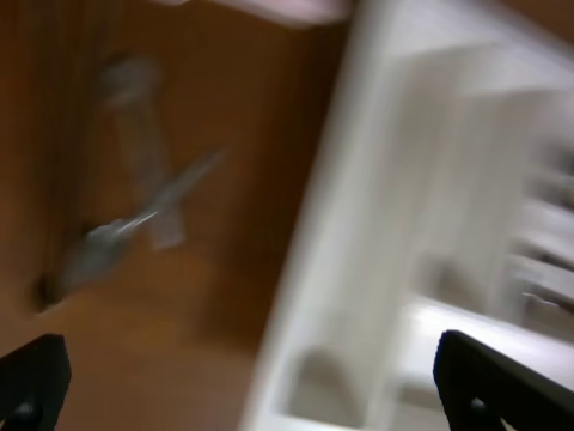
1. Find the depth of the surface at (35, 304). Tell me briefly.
Around 9.6 in.
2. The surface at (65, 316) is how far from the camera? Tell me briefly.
9.8 in from the camera.
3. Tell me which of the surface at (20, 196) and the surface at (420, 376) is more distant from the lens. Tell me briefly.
My answer is the surface at (420, 376).
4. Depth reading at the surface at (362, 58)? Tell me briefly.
Estimated at 10.8 in.
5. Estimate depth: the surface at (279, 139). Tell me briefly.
It's 11.6 in away.
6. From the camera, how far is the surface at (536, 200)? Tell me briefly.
That's 12.8 in.
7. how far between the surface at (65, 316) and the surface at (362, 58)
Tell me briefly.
Around 10.6 in.
